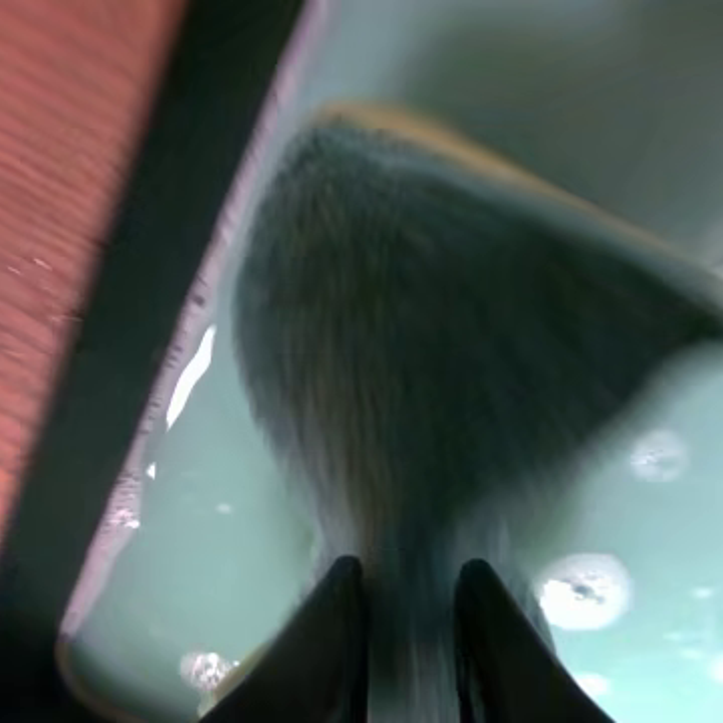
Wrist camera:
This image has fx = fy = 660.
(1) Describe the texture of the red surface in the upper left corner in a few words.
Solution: Fine, wavy, grain-like lines
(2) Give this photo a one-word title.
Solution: Bubbles
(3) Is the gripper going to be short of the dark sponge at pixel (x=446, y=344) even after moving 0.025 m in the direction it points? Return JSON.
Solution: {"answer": true}
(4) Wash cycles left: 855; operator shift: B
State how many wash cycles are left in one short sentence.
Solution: There are 855 wash cycles left.
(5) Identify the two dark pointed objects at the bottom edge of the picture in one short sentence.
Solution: They are the jaws of the gripper.
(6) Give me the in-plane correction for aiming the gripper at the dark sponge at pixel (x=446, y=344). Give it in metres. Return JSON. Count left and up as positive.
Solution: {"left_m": -0.007, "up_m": 0.022}
